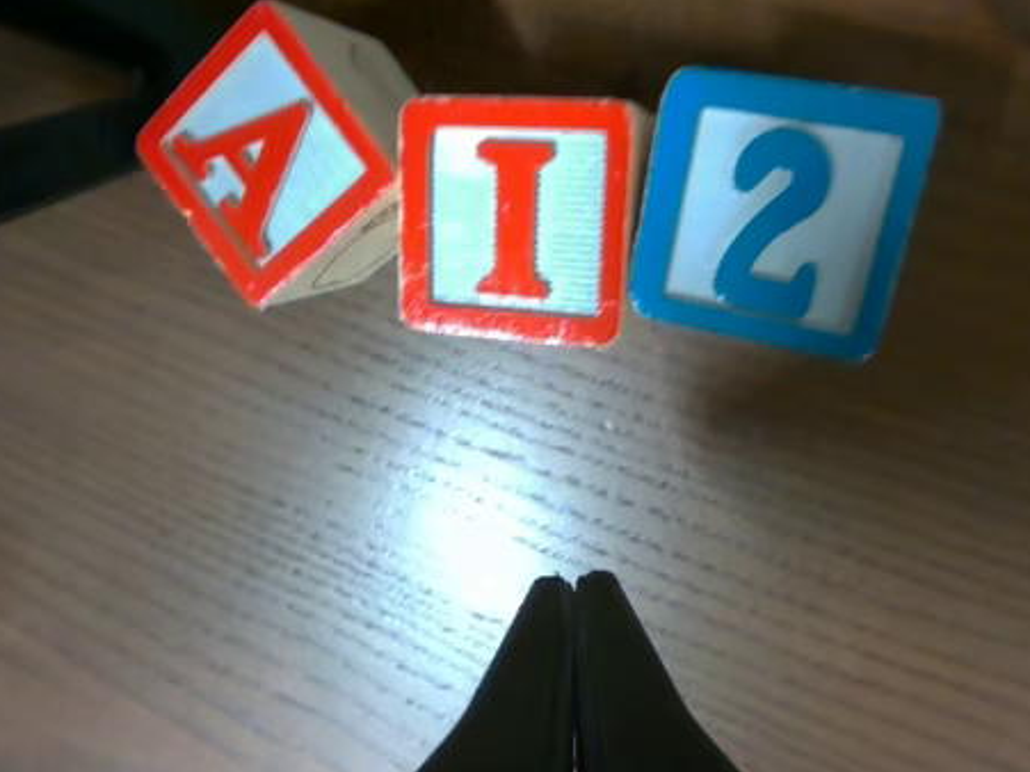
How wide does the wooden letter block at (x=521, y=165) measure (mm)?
It's about 29 millimeters across.
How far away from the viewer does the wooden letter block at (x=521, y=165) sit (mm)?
Estimated at 90 millimeters.
